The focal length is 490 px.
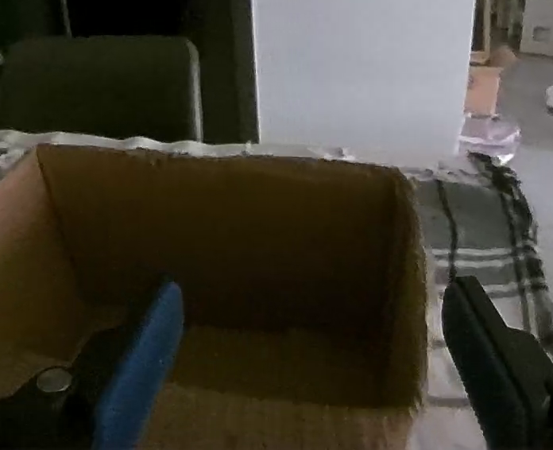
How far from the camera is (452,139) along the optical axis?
134.4 centimetres

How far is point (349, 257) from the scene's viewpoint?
0.284m

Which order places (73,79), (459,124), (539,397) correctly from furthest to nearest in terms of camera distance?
(459,124) → (73,79) → (539,397)

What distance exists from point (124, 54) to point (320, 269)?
49.4cm

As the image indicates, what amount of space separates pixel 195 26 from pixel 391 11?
0.626 meters

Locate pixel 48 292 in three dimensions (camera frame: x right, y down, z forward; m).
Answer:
(-0.155, 0.050, 0.308)

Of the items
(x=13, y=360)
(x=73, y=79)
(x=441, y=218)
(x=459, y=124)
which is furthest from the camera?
(x=459, y=124)

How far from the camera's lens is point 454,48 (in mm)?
1175

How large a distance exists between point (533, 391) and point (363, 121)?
1336mm

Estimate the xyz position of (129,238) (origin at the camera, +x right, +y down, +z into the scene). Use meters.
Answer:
(-0.095, 0.010, 0.309)

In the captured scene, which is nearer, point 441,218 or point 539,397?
point 539,397

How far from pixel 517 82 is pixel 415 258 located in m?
2.788

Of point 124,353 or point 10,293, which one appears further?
point 10,293

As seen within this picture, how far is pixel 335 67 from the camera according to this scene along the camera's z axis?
4.162ft

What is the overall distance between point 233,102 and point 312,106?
0.268m

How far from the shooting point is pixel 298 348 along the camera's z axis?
33.1 cm

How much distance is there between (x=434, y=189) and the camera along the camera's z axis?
18.88 inches

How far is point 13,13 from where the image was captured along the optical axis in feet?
4.774

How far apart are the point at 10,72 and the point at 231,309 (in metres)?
0.599

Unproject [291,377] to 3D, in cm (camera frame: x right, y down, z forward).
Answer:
(0.9, 10.1, 31.3)

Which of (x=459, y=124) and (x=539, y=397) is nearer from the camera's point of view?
(x=539, y=397)

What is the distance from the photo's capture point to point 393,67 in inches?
48.85

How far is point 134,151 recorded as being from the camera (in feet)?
0.905
